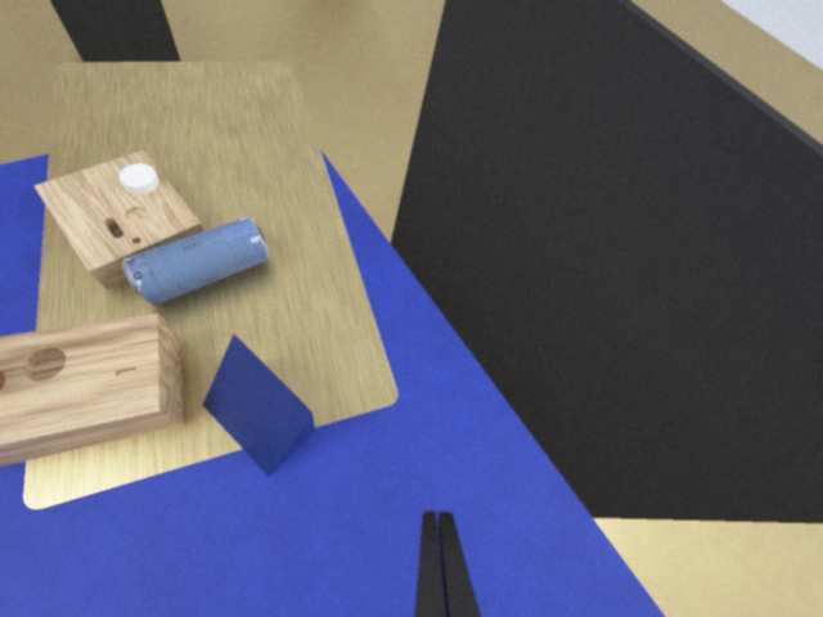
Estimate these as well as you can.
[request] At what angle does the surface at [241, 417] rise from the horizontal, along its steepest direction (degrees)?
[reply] around 56 deg
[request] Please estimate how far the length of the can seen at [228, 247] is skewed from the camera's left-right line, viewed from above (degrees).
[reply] around 35 deg
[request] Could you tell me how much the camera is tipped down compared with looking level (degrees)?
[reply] around 60 deg
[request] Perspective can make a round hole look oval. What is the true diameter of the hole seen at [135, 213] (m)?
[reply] around 0.02 m
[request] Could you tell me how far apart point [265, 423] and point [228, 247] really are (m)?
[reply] around 0.19 m
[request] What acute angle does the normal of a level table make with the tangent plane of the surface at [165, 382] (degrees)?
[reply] around 0 deg
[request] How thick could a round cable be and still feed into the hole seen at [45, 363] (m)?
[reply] around 0.03 m
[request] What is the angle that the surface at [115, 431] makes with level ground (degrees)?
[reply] around 90 deg
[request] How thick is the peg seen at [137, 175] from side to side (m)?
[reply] around 0.03 m
